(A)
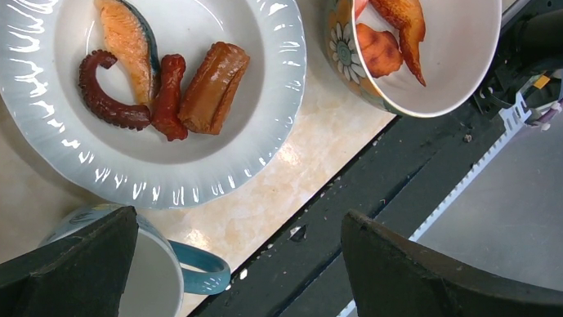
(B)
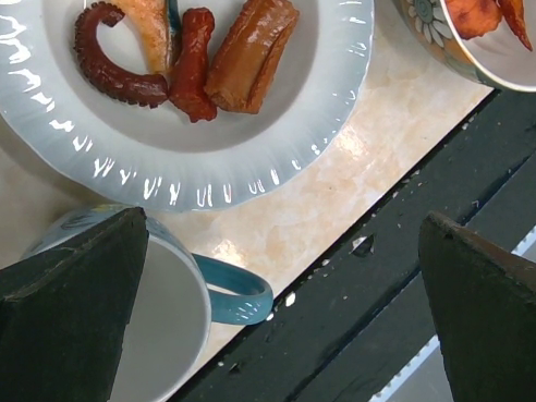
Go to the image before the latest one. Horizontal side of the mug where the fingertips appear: right
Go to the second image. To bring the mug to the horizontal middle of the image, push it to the right.
